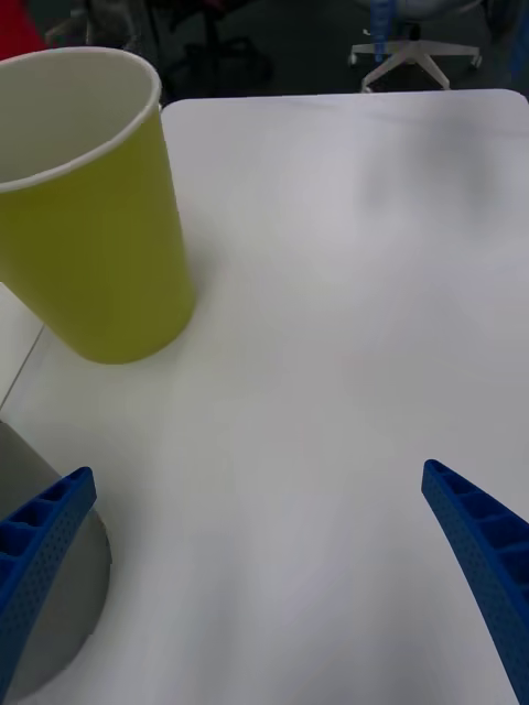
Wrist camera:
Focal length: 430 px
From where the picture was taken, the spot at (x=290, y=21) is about 2.910 meters away.
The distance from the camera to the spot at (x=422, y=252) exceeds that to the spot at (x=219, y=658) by 0.200 meters.
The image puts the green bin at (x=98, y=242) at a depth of 0.323 meters.
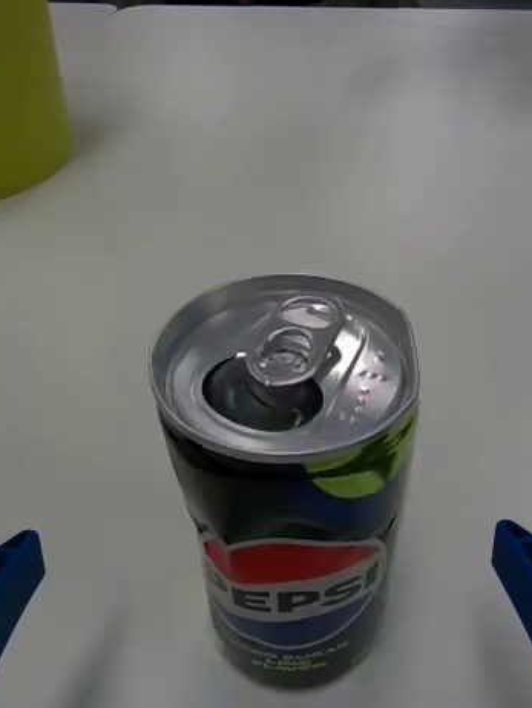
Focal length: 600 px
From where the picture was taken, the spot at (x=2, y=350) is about 0.283 meters away.
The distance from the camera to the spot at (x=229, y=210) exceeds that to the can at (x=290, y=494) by 0.268 meters.
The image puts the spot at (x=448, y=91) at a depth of 0.513 meters.
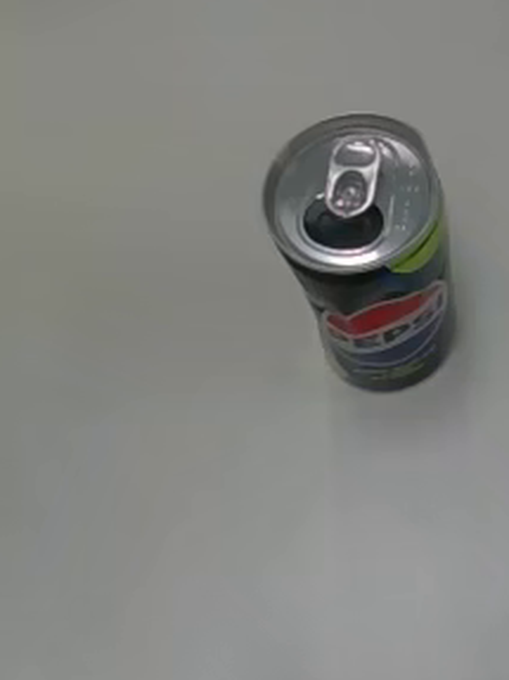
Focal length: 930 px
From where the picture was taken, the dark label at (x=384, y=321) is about 0.293 meters away.
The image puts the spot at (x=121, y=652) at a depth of 0.338 meters.
